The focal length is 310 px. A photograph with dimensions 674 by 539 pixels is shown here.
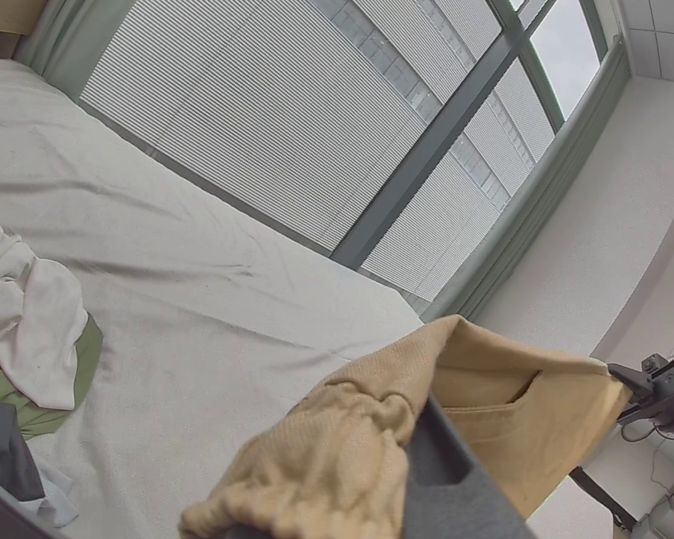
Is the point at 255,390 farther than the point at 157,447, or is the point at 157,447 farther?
the point at 255,390

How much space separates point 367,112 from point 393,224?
1.865ft

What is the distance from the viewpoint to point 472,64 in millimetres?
1326

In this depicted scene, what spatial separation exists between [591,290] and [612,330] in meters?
0.299

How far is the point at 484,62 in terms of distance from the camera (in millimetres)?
1302

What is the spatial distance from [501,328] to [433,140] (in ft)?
4.290

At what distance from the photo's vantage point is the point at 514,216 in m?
1.719

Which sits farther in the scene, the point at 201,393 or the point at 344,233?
the point at 344,233

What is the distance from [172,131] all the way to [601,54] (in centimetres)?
280.3

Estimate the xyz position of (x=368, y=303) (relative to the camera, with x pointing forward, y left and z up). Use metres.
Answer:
(1.248, -0.122, -0.136)

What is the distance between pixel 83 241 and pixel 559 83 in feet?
7.895

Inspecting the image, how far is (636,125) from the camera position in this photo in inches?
57.73

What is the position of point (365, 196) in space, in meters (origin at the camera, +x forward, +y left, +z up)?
(1.521, -0.139, 0.360)

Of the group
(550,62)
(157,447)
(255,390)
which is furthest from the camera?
(550,62)

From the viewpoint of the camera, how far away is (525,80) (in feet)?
4.591

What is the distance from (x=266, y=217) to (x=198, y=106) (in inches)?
21.35

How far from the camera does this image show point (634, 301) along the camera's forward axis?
152.2 centimetres

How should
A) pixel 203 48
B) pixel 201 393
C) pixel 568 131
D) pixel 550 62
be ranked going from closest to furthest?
pixel 201 393
pixel 203 48
pixel 550 62
pixel 568 131

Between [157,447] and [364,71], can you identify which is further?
[364,71]

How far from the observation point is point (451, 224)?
5.609 feet

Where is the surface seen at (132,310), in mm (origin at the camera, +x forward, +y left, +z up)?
(439, 307, -72)

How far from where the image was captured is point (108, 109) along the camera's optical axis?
883mm

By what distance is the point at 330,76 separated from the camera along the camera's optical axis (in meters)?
1.136
